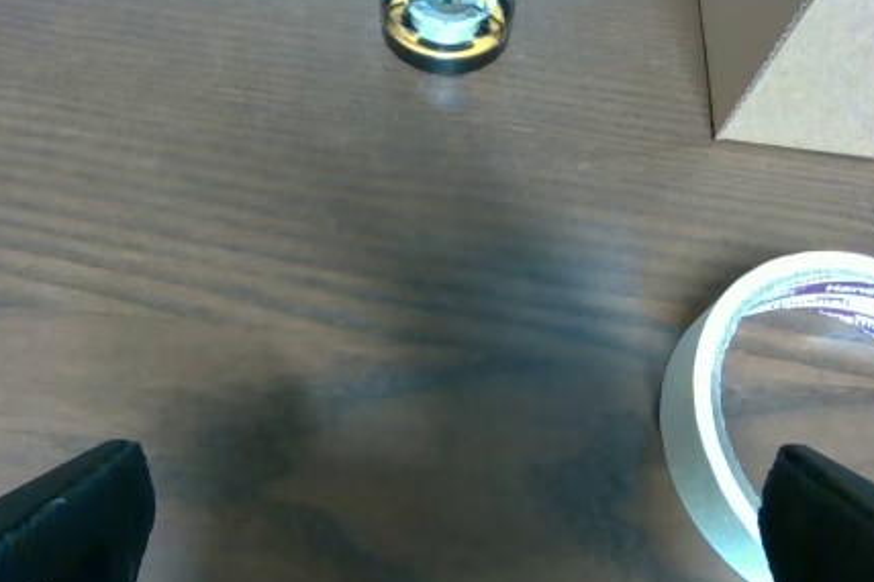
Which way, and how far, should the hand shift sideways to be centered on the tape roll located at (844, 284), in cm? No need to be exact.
right by 11 centimeters
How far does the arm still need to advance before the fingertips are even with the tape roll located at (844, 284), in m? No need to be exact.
0.09 meters
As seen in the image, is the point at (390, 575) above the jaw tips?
no
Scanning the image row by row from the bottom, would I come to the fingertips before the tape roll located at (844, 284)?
yes
